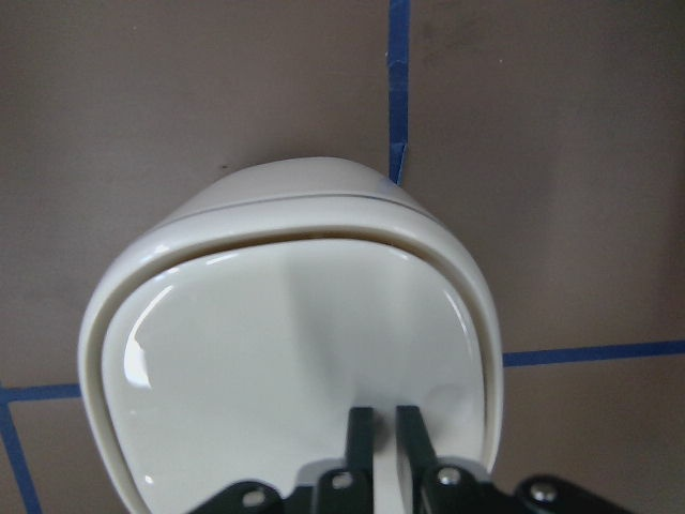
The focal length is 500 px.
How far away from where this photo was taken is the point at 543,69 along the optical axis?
254 millimetres

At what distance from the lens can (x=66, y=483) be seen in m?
0.32

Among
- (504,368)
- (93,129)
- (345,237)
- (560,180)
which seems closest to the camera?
(345,237)

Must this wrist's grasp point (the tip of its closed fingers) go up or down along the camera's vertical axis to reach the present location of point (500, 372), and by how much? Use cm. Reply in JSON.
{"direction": "up", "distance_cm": 2.2}

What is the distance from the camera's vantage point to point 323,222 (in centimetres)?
13.2

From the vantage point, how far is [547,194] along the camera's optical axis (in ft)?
0.91

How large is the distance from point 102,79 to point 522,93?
21.2 centimetres

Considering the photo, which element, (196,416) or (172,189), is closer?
(196,416)

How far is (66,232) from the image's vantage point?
0.27m

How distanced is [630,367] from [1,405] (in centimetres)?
39.1

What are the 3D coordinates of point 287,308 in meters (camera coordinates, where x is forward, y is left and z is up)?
(0.138, 0.016, -0.014)

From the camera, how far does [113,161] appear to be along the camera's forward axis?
0.26 m

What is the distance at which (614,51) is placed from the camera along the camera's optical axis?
0.830 ft

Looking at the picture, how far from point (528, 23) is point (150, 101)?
0.19 m

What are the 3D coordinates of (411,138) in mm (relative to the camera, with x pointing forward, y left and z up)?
(261, -36, 63)

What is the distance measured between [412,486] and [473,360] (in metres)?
0.04

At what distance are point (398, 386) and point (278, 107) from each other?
6.41 inches

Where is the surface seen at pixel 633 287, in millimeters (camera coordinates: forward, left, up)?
(298, -174, -17)

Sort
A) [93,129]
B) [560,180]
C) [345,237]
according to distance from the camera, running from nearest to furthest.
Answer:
[345,237] < [93,129] < [560,180]

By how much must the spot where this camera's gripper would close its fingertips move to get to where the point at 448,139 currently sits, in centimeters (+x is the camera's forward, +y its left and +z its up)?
(10.2, -4.3, 12.1)

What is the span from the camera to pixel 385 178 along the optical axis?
245 mm

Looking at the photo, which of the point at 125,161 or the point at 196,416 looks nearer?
the point at 196,416

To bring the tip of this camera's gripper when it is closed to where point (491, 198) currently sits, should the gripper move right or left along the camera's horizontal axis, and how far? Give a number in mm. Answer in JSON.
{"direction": "right", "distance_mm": 70}

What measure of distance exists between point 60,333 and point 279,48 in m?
0.20

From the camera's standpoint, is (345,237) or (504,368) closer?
(345,237)

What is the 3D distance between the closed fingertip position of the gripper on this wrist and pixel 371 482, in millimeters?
45

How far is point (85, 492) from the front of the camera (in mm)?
322
